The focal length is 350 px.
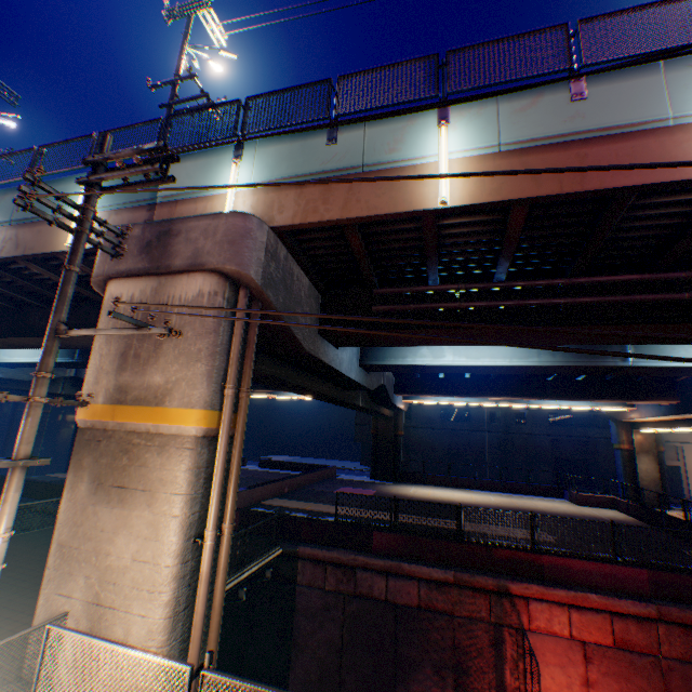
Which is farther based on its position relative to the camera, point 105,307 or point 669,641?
point 669,641

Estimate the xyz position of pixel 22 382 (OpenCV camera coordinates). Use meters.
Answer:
(-24.96, 2.79, 26.67)

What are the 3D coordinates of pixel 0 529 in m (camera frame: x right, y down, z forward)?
(-4.88, 2.59, 4.88)

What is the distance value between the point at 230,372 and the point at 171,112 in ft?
30.9

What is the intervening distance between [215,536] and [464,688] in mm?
11517

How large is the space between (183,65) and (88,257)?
7.11 m

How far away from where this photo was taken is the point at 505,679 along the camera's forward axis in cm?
1142

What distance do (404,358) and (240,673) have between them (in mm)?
14209

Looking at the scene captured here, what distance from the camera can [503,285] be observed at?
930 centimetres

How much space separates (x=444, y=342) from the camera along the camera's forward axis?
1124 centimetres

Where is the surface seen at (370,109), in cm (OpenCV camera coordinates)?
(55, -535, 783)

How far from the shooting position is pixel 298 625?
1351 cm

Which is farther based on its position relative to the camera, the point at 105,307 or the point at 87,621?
the point at 105,307

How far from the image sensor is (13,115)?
633 inches

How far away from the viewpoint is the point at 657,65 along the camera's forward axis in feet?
21.1

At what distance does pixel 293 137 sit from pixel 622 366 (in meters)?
13.9

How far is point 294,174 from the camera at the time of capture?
26.7ft

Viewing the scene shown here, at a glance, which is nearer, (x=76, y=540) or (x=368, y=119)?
(x=368, y=119)

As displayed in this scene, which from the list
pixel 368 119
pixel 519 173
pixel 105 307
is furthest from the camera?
pixel 105 307

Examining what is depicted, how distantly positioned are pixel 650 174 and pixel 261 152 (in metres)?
8.06

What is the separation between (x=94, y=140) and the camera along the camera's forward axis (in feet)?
34.1

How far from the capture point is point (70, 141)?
35.3 feet

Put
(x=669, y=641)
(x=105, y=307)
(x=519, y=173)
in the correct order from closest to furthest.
(x=519, y=173)
(x=105, y=307)
(x=669, y=641)
